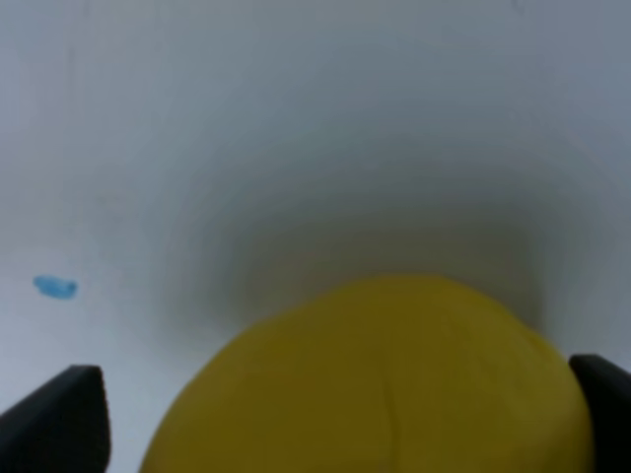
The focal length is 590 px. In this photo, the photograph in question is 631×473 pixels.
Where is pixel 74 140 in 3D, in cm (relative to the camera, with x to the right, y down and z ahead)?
(-5.4, -2.2, 13.3)

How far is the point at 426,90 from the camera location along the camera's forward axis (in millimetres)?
129

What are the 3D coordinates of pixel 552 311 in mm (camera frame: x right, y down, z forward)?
(58, 17, 147)

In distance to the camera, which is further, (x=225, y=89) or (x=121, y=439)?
(x=121, y=439)

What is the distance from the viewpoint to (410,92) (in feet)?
0.423

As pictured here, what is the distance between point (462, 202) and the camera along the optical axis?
137 mm

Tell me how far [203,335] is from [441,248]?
63 millimetres

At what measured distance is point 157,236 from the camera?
14.1 cm

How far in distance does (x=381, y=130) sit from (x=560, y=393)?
64mm

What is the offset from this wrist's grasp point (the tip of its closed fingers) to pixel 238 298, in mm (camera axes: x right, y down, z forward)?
(-24, -17, 26)

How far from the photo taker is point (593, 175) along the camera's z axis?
5.33 inches

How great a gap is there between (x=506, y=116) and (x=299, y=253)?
56 millimetres

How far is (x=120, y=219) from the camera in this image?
139 mm

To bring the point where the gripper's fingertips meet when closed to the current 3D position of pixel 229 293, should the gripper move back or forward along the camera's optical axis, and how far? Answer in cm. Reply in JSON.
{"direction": "forward", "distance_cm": 2.6}

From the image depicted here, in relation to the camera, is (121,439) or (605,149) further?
(121,439)

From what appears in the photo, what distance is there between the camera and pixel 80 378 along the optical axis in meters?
0.108

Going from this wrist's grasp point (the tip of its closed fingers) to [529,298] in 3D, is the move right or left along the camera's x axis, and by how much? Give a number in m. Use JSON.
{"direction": "right", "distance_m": 0.047}

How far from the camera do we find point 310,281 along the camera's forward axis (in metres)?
0.144

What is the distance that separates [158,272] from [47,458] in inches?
2.16

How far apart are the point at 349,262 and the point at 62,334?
0.074 meters

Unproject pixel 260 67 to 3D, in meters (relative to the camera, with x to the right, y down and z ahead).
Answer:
(-0.012, -0.037, 0.127)

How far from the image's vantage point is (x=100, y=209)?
0.139 meters

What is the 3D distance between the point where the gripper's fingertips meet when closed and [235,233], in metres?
0.045

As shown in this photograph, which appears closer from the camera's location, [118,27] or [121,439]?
[118,27]

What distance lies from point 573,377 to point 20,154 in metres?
0.124
